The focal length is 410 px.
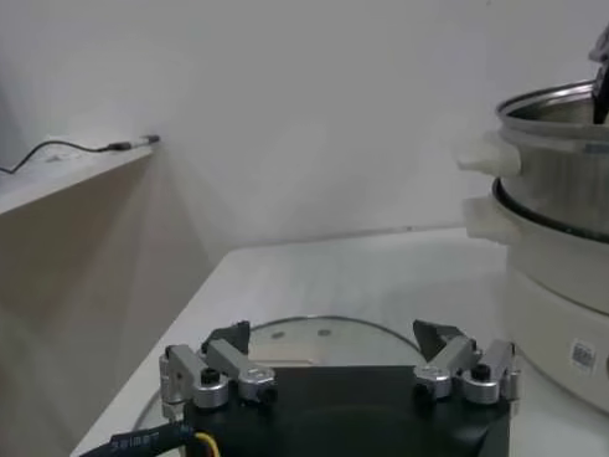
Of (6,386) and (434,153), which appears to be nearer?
(434,153)

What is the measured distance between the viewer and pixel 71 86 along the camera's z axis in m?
0.701

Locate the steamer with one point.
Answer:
[605, 188]

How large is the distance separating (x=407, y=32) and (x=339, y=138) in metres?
0.180

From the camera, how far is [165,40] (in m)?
0.647

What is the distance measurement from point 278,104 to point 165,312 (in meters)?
0.475

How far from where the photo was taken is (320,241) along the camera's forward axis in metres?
0.710

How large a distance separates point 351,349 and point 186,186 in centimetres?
45.1

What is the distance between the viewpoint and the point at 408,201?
0.673 metres

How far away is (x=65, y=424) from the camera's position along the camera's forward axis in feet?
3.314

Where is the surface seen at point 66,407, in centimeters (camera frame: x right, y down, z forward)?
(-57.9, 43.6, 98.8)

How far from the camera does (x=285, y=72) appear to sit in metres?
0.633

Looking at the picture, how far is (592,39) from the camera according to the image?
0.542 metres

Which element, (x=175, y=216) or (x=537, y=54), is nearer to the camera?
(x=537, y=54)

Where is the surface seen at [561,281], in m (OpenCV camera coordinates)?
(0.190, 0.039, 0.295)

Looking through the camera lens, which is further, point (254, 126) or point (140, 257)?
point (140, 257)

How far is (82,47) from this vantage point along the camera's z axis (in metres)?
0.674

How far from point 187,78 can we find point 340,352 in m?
0.496
